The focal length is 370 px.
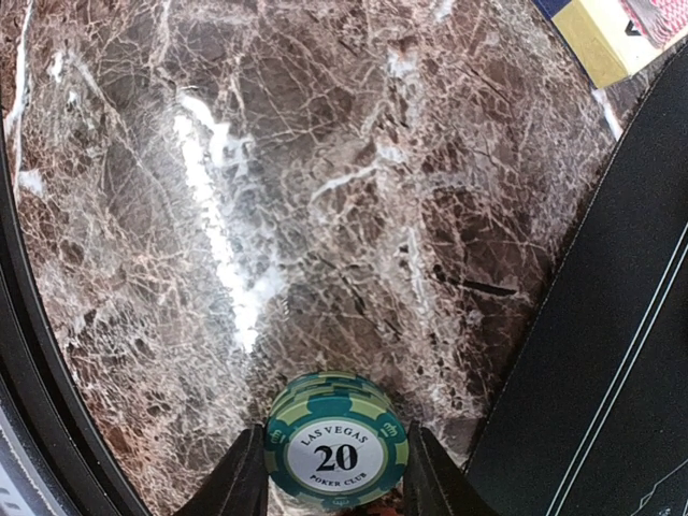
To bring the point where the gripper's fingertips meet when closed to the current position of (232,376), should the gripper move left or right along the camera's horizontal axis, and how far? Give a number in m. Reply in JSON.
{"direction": "left", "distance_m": 0.031}

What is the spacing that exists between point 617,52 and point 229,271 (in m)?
0.126

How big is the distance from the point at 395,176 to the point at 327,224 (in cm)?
2.2

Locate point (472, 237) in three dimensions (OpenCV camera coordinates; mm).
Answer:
(38, -6, 96)

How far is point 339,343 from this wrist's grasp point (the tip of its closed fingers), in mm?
29

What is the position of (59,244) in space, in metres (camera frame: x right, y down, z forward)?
(-0.091, -0.005, 0.099)

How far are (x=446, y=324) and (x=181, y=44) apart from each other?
0.113m

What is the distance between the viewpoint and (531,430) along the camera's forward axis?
0.336 feet

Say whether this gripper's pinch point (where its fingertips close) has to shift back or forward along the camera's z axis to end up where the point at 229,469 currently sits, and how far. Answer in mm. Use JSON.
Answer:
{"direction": "back", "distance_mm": 24}

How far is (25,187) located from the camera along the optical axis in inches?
3.82

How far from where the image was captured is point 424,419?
104mm

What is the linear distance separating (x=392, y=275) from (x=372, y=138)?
0.037m

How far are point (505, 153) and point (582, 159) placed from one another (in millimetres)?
27

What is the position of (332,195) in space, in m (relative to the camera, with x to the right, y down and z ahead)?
(0.000, -0.017, 0.096)

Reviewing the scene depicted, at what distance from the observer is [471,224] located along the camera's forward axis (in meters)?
0.096

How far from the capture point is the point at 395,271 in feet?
0.322

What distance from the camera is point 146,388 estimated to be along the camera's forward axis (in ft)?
0.345

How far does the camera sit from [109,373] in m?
0.105

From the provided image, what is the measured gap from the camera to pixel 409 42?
8.9 cm

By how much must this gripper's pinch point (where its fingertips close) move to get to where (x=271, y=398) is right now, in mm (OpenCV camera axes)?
(-19, -10, 11)

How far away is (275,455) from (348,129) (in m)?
0.085

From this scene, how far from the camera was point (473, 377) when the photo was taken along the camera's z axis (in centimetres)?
10.2
